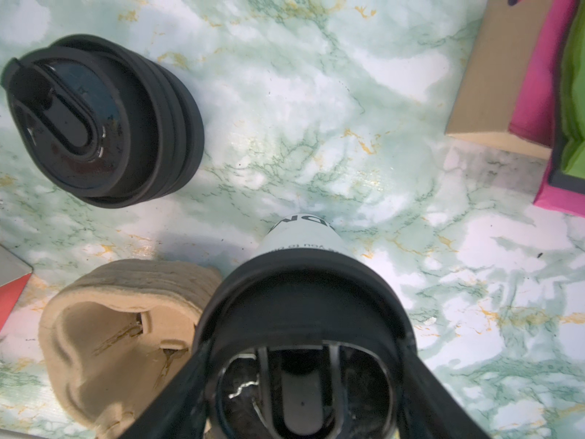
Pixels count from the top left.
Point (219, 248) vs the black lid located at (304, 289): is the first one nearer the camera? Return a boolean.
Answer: False
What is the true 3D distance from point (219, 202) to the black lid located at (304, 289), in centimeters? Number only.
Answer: 13.1
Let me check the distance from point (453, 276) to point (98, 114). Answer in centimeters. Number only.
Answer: 26.4
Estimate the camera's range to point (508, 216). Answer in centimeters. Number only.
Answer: 18.7
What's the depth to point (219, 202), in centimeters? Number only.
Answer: 19.3
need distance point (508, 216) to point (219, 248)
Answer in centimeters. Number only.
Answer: 22.9
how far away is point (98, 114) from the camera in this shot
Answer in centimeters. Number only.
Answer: 12.8
